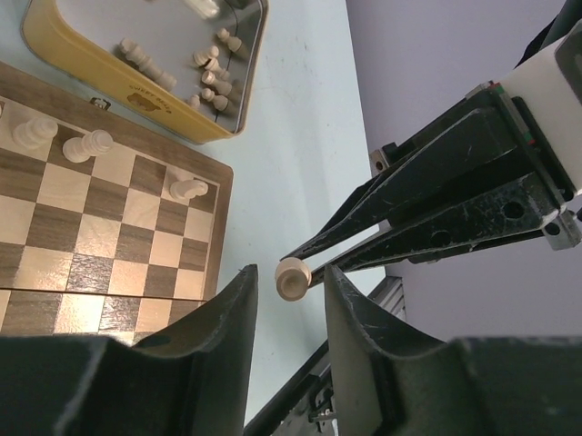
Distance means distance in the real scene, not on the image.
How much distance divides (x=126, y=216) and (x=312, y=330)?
0.351 m

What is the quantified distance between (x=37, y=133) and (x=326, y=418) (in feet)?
1.752

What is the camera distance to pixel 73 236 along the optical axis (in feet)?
0.845

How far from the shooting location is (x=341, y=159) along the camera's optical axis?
2.063 feet

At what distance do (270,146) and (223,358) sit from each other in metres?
0.421

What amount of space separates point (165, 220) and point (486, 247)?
0.837 ft

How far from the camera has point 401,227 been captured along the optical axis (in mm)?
172

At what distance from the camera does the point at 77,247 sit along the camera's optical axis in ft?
0.854

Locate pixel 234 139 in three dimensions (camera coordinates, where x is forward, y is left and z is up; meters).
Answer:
(0.423, 0.071, 0.097)

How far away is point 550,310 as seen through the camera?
670 millimetres

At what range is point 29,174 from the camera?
9.33 inches

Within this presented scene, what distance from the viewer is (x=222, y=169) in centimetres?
37.6

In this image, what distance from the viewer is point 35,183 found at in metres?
0.239

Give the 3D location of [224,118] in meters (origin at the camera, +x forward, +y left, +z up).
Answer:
(0.386, 0.076, 0.111)

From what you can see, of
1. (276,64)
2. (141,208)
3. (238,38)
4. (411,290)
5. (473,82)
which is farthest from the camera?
(411,290)

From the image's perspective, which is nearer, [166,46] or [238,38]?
[166,46]

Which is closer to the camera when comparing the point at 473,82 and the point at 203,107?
the point at 203,107
